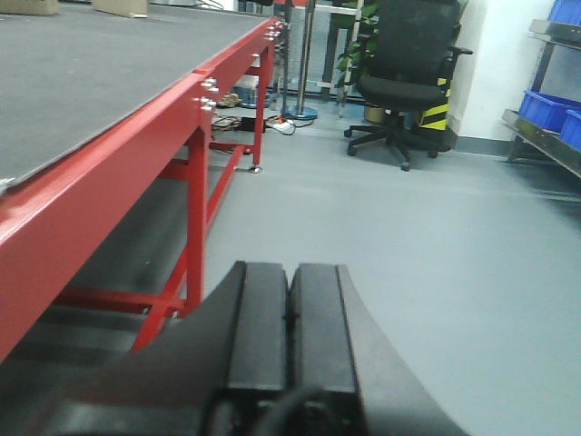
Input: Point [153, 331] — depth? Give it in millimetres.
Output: Roughly 1193 millimetres.
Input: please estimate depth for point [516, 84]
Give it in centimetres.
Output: It's 302.3 centimetres away.
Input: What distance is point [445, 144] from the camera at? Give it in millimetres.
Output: Looks like 3250 millimetres.
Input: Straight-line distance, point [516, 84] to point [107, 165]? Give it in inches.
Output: The distance is about 124.8 inches.
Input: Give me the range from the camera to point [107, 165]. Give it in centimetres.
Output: 47.9 centimetres.
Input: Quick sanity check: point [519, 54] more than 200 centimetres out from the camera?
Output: yes
